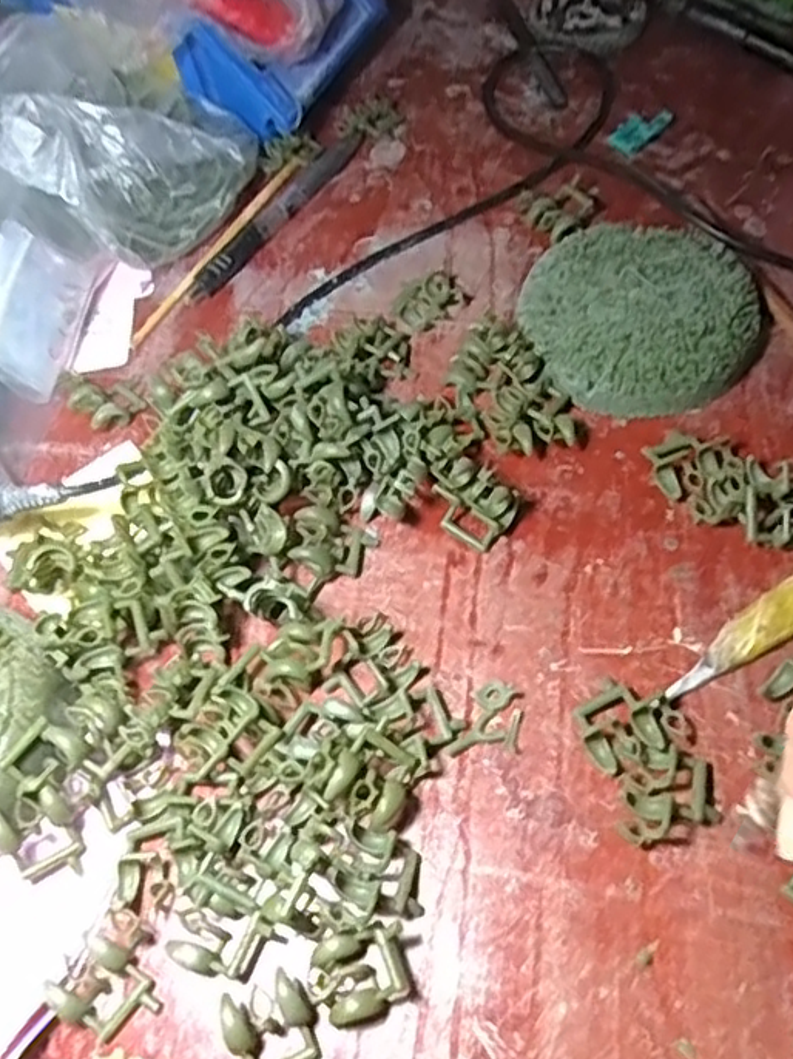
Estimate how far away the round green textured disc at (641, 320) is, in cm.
40.2
